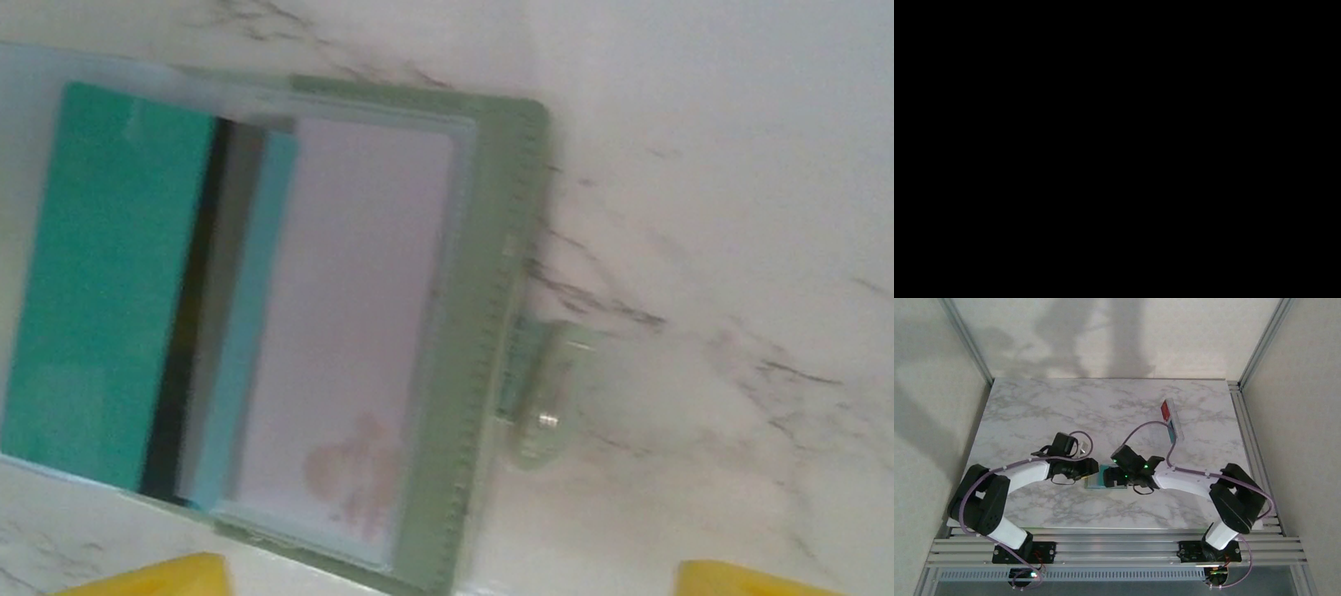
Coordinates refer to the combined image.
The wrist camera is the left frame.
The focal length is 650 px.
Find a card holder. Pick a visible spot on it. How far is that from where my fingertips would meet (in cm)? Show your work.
Where the fingertips would meet: at (453, 591), depth: about 9.3 cm
Card holder: at (491, 354), depth: about 12.6 cm
Forward = object depth - fingertip depth = 12.6 - 9.3 = 3.3 cm
Right of the fingertips: about 0.8 cm
Down from the fingertips: about -3.3 cm
Straight-line distance = sqrt(forward^2 + right^2 + down^2) = sqrt(3.3^2 + 0.8^2 + (-3.3)^2) = 4.7 cm
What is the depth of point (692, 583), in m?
0.087
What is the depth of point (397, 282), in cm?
13.2
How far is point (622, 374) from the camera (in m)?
0.126
